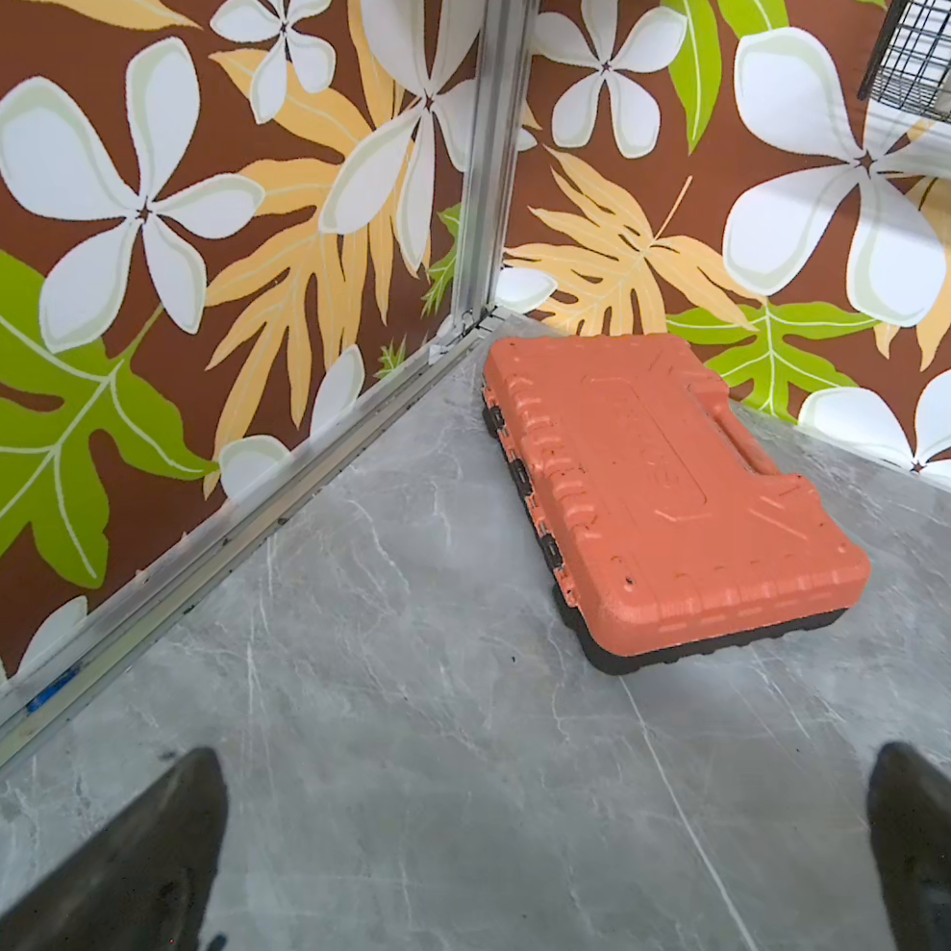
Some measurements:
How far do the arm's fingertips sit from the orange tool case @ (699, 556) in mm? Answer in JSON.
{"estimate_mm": 306}
